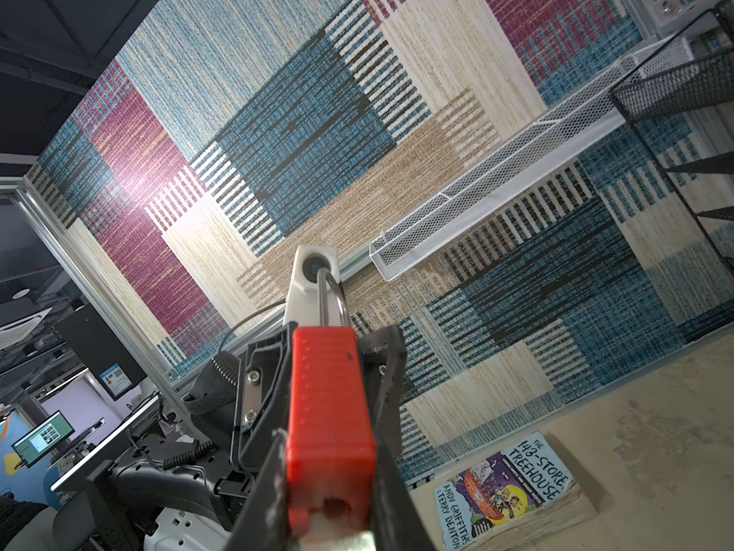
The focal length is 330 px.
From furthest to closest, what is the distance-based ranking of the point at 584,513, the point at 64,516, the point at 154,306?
the point at 154,306 → the point at 64,516 → the point at 584,513

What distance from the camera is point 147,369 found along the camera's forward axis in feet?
2.18

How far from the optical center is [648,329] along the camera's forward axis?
61.5cm

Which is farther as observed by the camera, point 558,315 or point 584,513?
point 558,315

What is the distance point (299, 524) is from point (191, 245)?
0.65 m

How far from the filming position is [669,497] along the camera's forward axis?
16.47 inches

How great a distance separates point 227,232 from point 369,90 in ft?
1.16

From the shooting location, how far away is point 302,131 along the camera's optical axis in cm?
56.0

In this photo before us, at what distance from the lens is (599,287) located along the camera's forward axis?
60.3cm

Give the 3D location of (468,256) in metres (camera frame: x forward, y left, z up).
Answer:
(0.605, -0.175, 0.031)

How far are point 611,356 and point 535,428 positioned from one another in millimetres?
177

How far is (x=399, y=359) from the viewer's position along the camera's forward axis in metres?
0.15

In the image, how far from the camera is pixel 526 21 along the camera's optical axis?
0.51 meters

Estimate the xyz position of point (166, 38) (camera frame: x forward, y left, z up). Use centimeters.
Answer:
(52.8, 35.3, 39.1)

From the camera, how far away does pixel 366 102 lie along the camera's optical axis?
54.6 centimetres

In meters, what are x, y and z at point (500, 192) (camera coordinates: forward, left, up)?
(0.499, -0.190, 0.113)

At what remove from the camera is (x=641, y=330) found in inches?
24.26

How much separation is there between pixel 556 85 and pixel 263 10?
0.48m

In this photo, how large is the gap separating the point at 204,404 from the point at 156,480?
12.7cm

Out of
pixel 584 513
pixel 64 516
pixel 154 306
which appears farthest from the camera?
pixel 154 306

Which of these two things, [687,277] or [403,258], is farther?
[687,277]

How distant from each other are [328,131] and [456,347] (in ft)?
1.44

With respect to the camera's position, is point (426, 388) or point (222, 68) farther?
point (426, 388)
